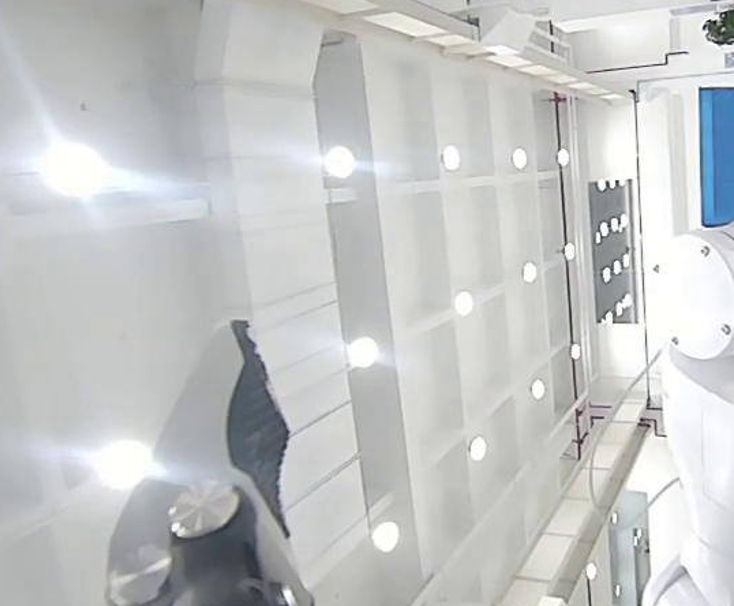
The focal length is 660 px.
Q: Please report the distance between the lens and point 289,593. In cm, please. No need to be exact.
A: 8 cm
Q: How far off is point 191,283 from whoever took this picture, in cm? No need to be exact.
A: 337 cm
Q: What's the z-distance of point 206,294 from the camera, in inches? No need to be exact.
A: 135 in
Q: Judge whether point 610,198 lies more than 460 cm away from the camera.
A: Yep
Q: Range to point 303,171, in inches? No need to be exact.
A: 148 in
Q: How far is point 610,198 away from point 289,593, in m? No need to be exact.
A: 6.46 m
